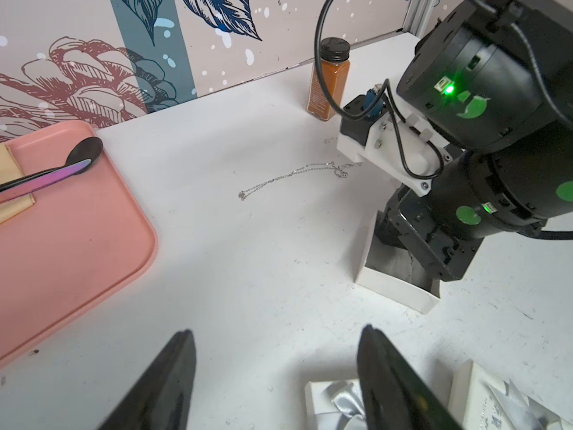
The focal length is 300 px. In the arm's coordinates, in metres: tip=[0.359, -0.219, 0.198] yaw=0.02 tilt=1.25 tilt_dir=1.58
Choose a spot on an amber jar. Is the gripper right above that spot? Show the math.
Amber jar: pixel (334, 46)
Where the gripper would land: (263, 425)
Gap right in the image ≈ 0.083 m
Gap up in the image ≈ 0.368 m
Image right, in the arm's axes = (cos(yaw), sin(yaw)) = (cos(0.02), sin(0.02)) = (1.000, 0.020)
Image up, in the arm's axes = (-sin(yaw), cos(yaw)) = (-0.020, 1.000)
Move = gap right × image right + gap up × image up = 0.083 × (1.000, 0.020) + 0.368 × (-0.020, 1.000) = (0.076, 0.370) m
New position = tip + move = (0.359, -0.219) + (0.076, 0.370) = (0.435, 0.151) m
Length of the move = √(0.076² + 0.370²) = 0.378 m
Lined up (within 0.02 m)? 0.378 ≥ 0.02, so no
